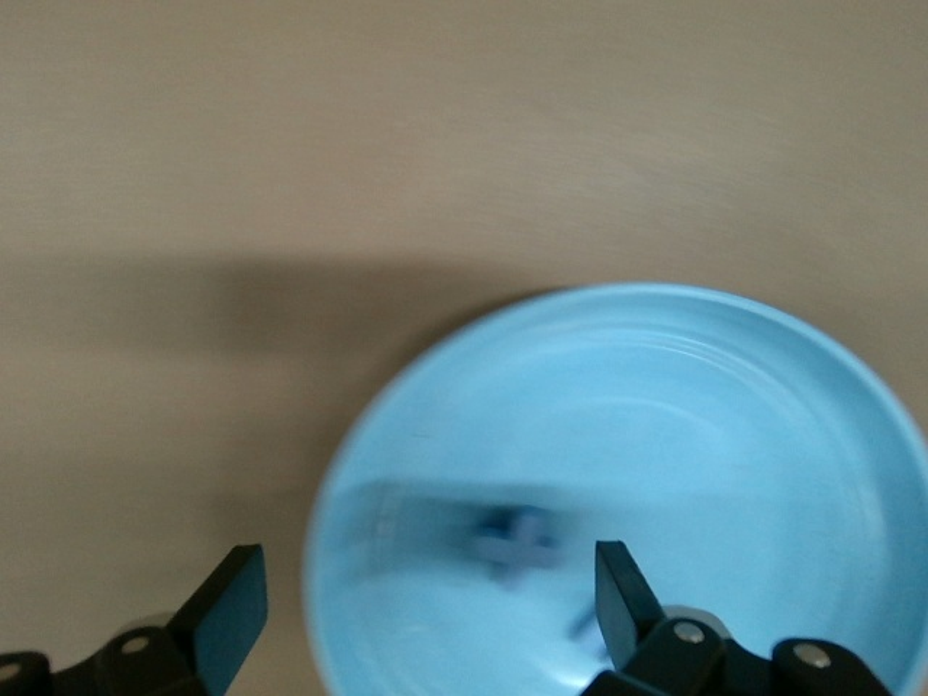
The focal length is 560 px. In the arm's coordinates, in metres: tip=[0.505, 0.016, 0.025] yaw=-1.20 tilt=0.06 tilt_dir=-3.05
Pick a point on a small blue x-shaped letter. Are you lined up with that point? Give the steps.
Small blue x-shaped letter: at (515, 538)
Spot straight below the gripper: (435, 513)
Offset right in the image ≈ 0.028 m
Offset up in the image ≈ -0.009 m
Image right, in the arm's axes = (cos(yaw), sin(yaw)) = (cos(-1.20), sin(-1.20)) = (0.362, -0.932)
Image up, in the arm's axes = (-sin(yaw), cos(yaw)) = (0.932, 0.362)
Move = offset right · image right + offset up · image up = 0.028 · (0.362, -0.932) + (-0.009) · (0.932, 0.362) = (0.002, -0.029) m
New position = tip + move = (0.505, 0.016) + (0.002, -0.029) = (0.507, -0.013) m
Distance to move = √(0.002² + (-0.029)²) = 0.029 m
Lined up (within 0.02 m)? 0.029 ≥ 0.02, so no
